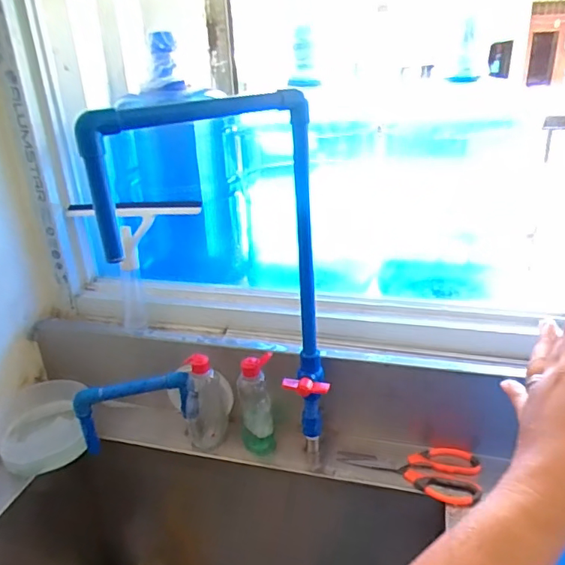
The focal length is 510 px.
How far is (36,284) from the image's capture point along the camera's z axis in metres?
0.931

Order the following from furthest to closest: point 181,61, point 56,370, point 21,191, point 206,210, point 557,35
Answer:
point 206,210 > point 181,61 > point 56,370 > point 21,191 > point 557,35

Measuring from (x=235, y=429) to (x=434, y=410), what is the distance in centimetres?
32.4

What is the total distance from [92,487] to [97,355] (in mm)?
268

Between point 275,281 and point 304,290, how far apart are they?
0.420 m

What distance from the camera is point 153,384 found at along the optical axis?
0.784 metres

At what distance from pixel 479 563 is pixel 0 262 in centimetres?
90.1

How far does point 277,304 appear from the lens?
0.924 metres

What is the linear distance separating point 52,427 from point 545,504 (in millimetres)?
776

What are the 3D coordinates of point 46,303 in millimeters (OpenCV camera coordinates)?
(-440, 39, 952)

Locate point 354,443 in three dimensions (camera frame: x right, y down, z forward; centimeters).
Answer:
(12.0, 26.8, 84.9)

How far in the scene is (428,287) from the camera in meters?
0.977

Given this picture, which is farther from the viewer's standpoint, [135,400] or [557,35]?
[135,400]

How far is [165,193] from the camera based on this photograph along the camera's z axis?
111.6 centimetres

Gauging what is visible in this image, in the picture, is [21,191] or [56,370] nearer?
[21,191]

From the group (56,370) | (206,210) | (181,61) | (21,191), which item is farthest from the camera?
(206,210)

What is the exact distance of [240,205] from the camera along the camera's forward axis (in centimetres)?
103.8

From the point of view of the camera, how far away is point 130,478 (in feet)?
3.042

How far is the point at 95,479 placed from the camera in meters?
0.866

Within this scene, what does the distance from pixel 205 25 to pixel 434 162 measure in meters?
0.601

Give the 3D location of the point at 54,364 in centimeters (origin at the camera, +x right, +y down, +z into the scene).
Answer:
(-42.8, 15.3, 95.8)

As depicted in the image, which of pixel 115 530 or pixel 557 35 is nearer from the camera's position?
pixel 557 35

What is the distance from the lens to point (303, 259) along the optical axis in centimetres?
66.0
